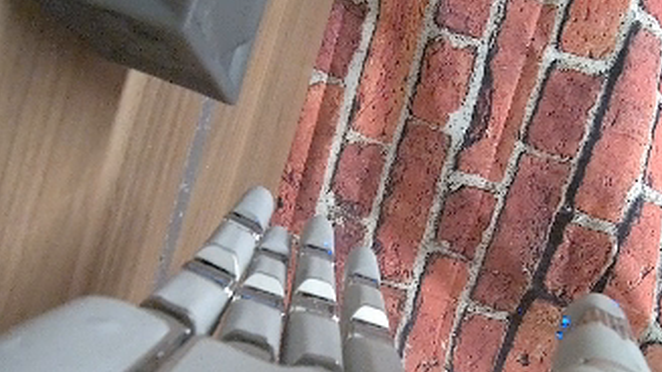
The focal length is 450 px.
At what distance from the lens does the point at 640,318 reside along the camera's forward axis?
0.479 metres

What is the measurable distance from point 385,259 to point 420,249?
4.7 cm

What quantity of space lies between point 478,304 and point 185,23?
20.24 inches

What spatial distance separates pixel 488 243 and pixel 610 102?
0.189 metres

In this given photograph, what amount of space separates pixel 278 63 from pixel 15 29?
278mm

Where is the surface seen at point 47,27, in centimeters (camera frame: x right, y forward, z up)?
(-8.9, 15.8, 4.5)

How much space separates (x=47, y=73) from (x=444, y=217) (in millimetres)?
453

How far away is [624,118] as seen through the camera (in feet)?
1.596

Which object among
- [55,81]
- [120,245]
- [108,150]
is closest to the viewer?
[55,81]

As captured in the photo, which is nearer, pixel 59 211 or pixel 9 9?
pixel 9 9

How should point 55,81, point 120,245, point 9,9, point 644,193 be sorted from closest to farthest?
point 9,9
point 55,81
point 120,245
point 644,193

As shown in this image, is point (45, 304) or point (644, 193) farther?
point (644, 193)

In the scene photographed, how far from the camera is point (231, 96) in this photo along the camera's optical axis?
0.586 ft

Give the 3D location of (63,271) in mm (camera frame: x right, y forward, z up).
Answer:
(-111, 192, -34)

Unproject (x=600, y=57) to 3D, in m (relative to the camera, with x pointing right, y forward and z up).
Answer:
(0.290, 0.495, 0.125)

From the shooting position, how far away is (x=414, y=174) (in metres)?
0.554

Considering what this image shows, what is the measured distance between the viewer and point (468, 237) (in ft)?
1.768

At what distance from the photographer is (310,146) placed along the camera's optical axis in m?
0.578

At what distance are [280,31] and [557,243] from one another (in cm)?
36.7

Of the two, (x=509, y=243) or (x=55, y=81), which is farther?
(x=509, y=243)

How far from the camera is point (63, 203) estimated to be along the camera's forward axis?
184mm

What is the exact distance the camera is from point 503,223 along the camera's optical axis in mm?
522

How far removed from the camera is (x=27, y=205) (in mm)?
165
